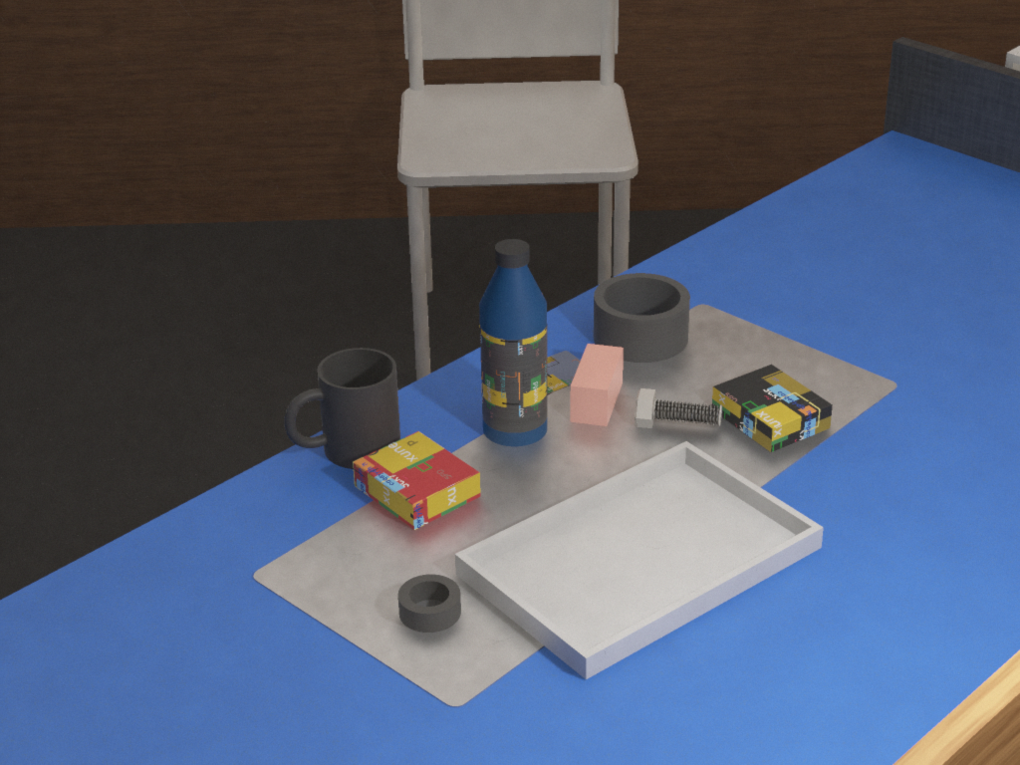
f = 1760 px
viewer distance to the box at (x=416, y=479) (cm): 151
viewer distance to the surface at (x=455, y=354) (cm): 352
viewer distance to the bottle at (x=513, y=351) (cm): 154
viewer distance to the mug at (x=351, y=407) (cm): 154
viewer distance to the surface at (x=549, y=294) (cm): 373
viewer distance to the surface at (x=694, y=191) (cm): 403
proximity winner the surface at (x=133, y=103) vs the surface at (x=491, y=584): surface at (x=491, y=584)
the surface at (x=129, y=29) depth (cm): 378
